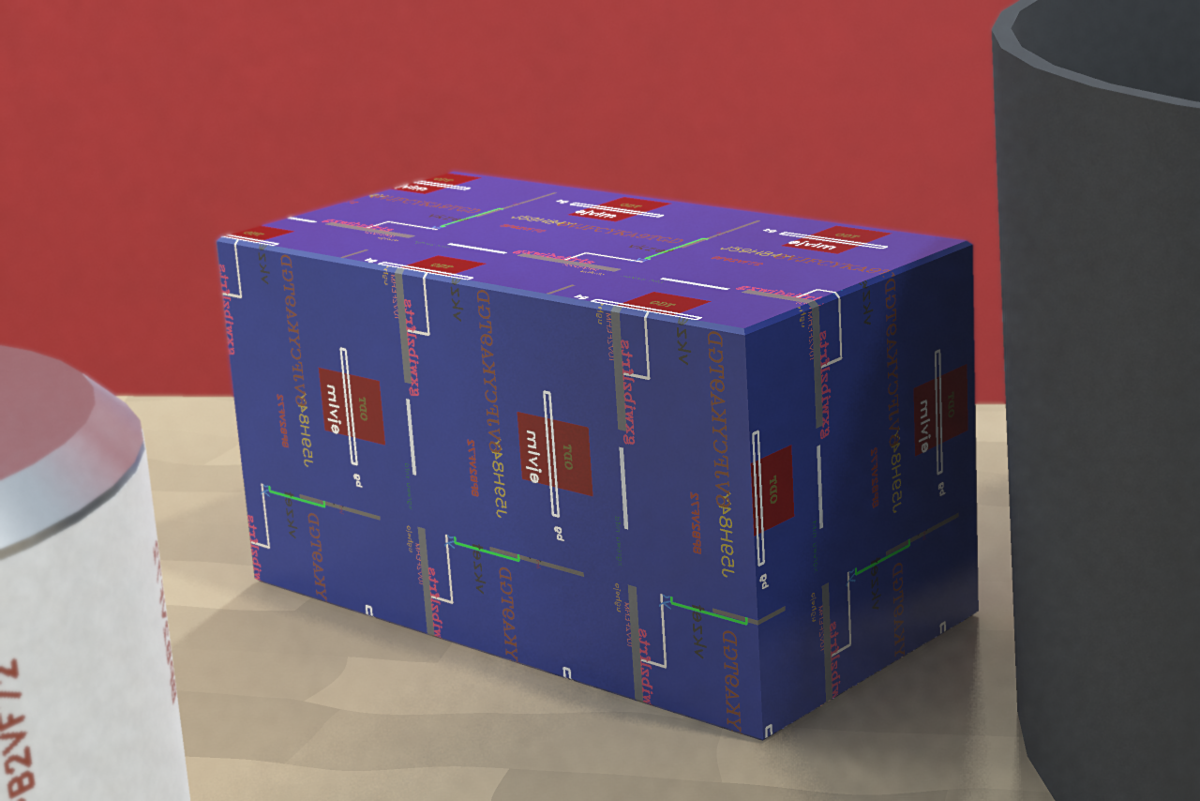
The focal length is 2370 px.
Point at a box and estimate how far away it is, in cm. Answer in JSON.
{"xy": [613, 434], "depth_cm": 39.7}
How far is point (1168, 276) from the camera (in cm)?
30.9
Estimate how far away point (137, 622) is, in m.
0.22
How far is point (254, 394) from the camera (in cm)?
46.0
